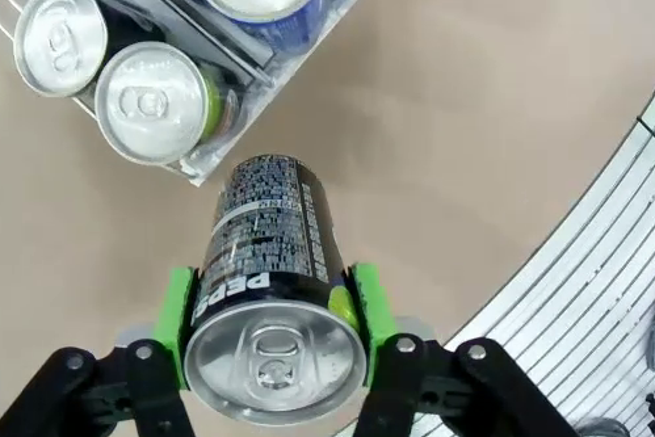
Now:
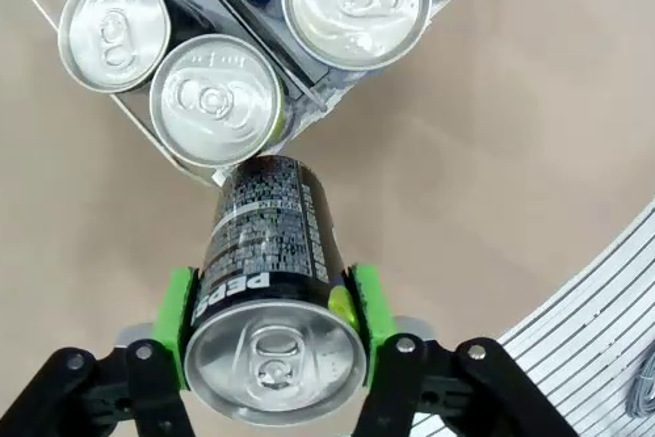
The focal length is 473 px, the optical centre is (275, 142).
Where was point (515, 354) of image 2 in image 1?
[519, 322]
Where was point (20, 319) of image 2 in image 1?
[19, 339]
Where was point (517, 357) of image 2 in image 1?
[523, 325]
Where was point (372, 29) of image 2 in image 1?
out of view
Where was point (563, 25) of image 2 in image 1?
out of view
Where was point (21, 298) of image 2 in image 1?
[18, 318]
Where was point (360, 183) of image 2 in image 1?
[321, 157]
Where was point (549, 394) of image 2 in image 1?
[563, 359]
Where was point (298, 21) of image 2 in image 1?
out of view
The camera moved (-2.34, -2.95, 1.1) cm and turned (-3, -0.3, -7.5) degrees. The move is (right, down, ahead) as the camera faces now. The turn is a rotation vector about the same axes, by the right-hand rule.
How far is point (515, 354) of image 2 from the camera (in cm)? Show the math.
Match in image 1: (519, 322)
Lens distortion: too large to triangulate
Depth ≈ 44.7 cm
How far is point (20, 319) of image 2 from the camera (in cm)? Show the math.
Match in image 1: (19, 339)
Lens distortion: too large to triangulate
Depth ≈ 35.9 cm
